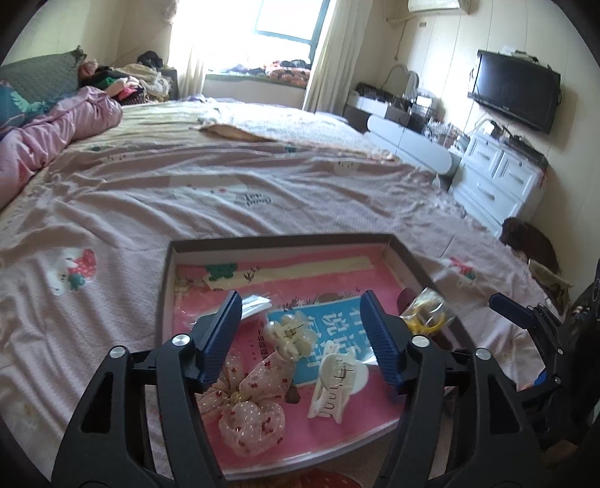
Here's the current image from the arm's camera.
Q1. Roughly how far is pixel (421, 89) from pixel (326, 91) in the actual scene?
(A) 70 cm (B) 109 cm (C) 169 cm (D) 263 cm
A1. B

Q2. Which is further off, pixel (326, 91) or pixel (421, 89)?
(A) pixel (326, 91) (B) pixel (421, 89)
A2. A

Q3. Could you estimate how much farther pixel (165, 293) is from the camera than pixel (252, 387)?
(A) 5 cm (B) 8 cm (C) 3 cm (D) 13 cm
A3. A

Q4. Distance between pixel (421, 412) and pixel (165, 293) please
(A) 21 cm (B) 33 cm
A4. A

Q5. how far past pixel (147, 181) is pixel (283, 131), depth-wise
(A) 27 cm (B) 47 cm
A5. B

Q6. If I'm looking through this camera, how far away is pixel (421, 412)?
(A) 4 cm (B) 1 cm (C) 2 cm (D) 3 cm
A6. A

Q7. Could you tell me how far apart pixel (252, 387) and pixel (283, 131) really are?
(A) 61 cm (B) 87 cm
A7. B

